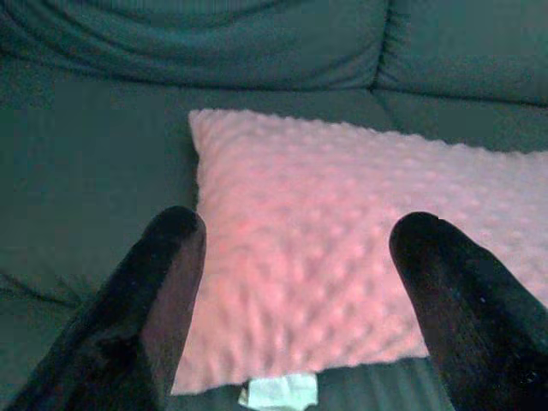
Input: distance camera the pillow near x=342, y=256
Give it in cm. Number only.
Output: 22.4
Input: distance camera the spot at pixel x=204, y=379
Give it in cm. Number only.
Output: 21.0
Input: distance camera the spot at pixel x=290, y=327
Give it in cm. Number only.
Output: 21.4
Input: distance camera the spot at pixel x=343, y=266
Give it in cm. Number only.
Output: 22.3
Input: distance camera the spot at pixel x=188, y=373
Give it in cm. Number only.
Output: 20.8
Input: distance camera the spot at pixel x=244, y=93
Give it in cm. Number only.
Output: 43.8
